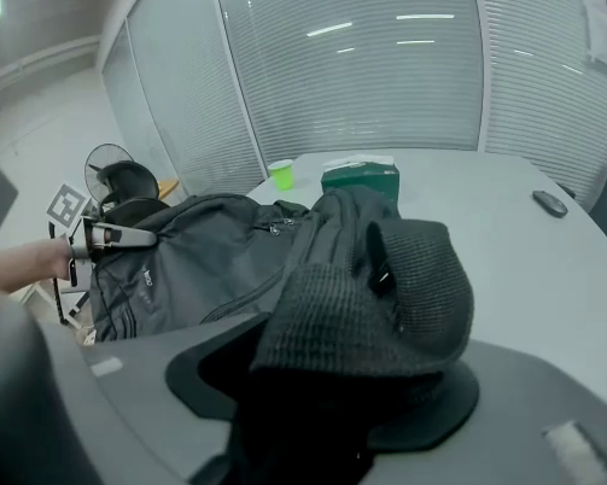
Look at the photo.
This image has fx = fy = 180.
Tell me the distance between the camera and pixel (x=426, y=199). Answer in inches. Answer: Around 13.0 in.
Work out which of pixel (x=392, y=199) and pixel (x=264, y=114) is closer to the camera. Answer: Pixel (x=392, y=199).
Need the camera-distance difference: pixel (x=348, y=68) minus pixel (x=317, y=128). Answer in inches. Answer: Around -8.9 in.
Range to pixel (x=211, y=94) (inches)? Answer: Around 31.9 in.
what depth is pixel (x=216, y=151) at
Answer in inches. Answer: Around 42.8 in.
